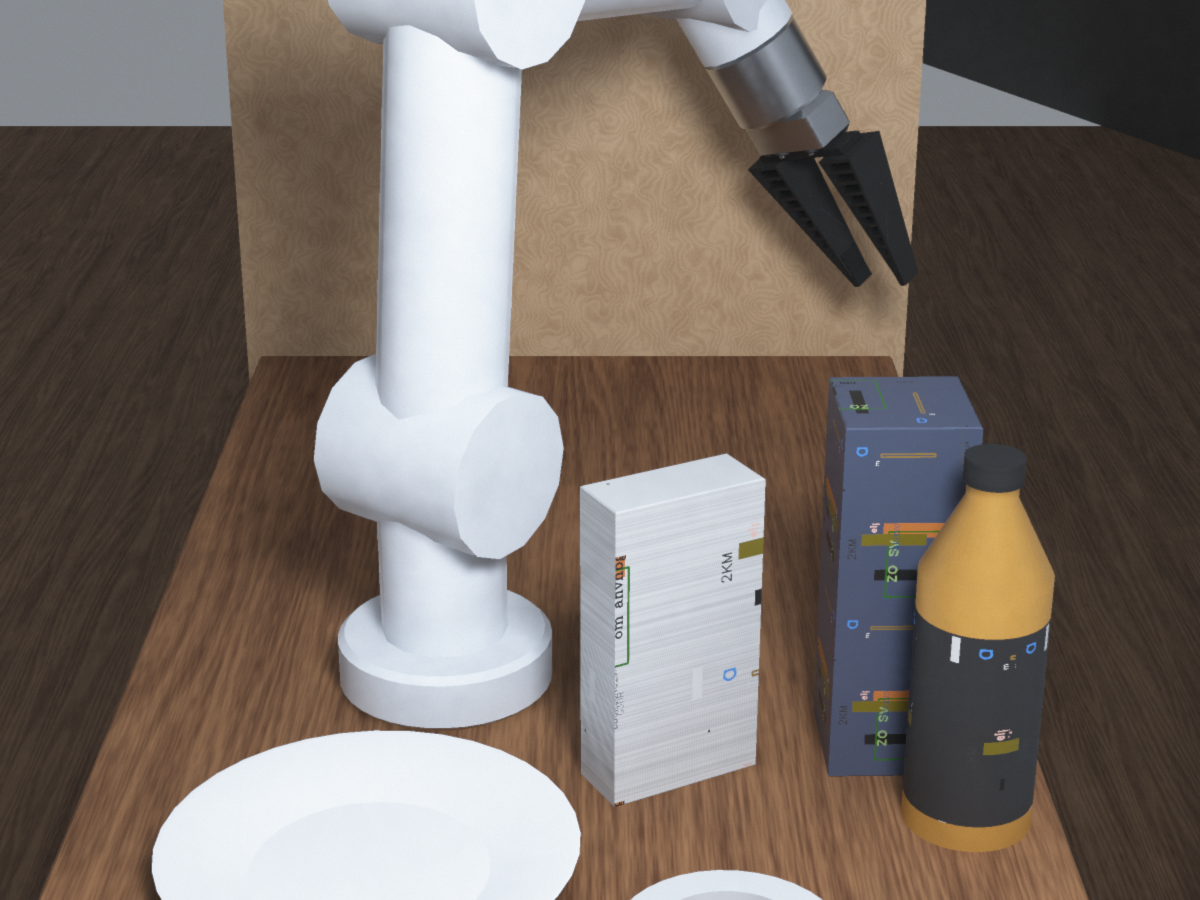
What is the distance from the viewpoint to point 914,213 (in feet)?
15.831

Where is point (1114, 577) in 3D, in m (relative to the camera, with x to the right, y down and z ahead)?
(0.766, 0.190, 3.133)

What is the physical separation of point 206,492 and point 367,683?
346mm

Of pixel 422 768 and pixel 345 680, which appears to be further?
pixel 345 680

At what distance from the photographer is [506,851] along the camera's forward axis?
3.505 feet

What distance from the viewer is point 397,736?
1.147 m

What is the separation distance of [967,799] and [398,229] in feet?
1.374

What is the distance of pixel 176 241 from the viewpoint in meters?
4.628

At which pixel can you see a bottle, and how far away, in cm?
(978,665), 103.8 cm

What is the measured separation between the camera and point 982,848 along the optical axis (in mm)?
1080

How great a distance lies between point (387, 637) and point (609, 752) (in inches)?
6.76

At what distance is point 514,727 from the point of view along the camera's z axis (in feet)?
3.917

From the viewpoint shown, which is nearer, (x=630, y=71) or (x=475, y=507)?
(x=475, y=507)

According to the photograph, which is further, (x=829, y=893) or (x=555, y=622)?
(x=555, y=622)

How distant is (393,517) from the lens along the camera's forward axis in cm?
116.6

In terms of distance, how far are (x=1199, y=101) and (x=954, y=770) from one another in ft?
14.633

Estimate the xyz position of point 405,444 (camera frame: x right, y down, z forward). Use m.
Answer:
(-0.105, -0.003, 1.140)

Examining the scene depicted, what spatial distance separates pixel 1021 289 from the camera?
14.227 feet
